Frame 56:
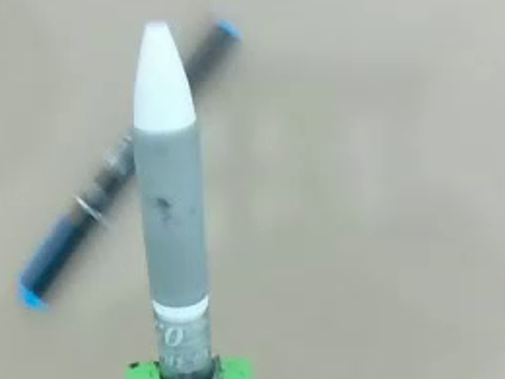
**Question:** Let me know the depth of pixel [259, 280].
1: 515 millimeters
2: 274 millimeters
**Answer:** 2

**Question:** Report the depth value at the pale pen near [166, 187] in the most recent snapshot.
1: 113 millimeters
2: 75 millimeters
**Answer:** 1

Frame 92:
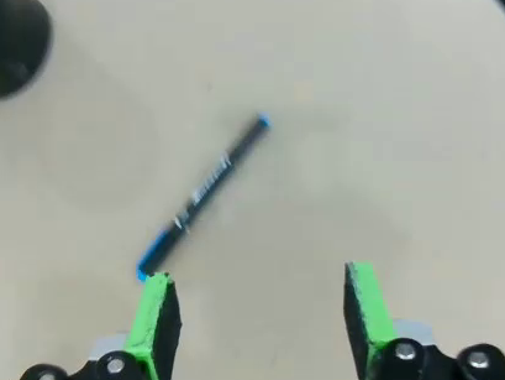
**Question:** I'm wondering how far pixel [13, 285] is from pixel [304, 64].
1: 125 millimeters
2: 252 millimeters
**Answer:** 2

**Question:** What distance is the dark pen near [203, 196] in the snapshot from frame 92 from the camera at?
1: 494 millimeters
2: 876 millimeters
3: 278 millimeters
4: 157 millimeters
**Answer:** 3

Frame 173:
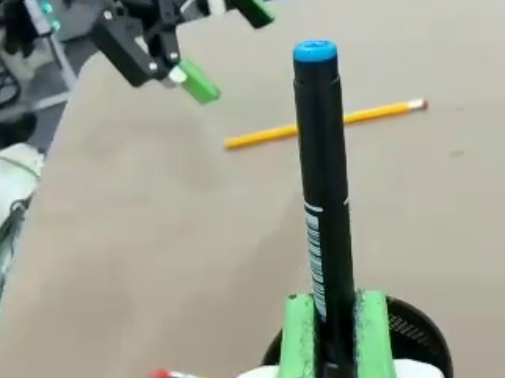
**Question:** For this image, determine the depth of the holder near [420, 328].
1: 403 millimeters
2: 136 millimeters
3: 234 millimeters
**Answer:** 3

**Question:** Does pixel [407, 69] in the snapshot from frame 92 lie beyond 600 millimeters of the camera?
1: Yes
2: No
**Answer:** 2

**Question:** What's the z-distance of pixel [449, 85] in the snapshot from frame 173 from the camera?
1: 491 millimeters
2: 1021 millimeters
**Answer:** 1

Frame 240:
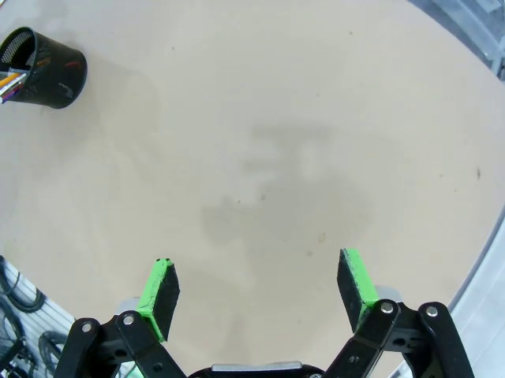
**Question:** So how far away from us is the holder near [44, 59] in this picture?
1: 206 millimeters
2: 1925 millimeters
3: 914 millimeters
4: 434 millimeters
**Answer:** 1

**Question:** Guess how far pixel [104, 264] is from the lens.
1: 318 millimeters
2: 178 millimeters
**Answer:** 1

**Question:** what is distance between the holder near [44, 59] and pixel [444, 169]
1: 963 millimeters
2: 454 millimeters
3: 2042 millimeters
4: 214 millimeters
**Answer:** 2

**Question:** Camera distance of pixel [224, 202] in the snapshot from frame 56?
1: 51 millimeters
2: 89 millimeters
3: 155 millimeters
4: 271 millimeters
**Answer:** 4

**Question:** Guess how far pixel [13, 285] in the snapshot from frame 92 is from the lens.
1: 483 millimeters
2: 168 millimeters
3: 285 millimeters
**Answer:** 3

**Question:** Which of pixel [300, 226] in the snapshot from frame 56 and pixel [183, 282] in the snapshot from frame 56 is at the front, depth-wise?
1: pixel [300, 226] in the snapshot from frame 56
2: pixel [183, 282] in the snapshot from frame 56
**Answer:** 2

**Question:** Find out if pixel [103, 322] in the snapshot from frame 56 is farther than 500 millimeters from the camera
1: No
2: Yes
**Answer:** 1

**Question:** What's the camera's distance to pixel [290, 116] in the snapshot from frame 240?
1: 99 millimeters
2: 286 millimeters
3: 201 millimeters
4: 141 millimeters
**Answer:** 2

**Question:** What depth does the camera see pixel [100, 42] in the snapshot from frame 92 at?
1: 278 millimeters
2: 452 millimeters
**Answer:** 1

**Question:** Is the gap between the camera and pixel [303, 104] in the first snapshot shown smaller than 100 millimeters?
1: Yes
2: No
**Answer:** 2

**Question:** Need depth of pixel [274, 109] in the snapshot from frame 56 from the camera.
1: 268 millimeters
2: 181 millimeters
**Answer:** 1

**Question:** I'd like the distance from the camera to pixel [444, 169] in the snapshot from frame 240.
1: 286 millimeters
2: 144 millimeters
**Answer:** 1

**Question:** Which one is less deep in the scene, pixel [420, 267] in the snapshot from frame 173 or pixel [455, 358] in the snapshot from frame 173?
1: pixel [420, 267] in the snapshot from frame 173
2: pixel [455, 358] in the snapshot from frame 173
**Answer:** 2

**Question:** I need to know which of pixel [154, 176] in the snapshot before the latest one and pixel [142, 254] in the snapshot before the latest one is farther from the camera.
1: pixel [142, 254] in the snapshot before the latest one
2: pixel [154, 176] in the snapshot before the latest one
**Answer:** 2

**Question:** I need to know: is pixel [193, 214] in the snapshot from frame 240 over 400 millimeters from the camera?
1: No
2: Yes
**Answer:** 1

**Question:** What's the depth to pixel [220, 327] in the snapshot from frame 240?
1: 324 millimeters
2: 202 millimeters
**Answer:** 1

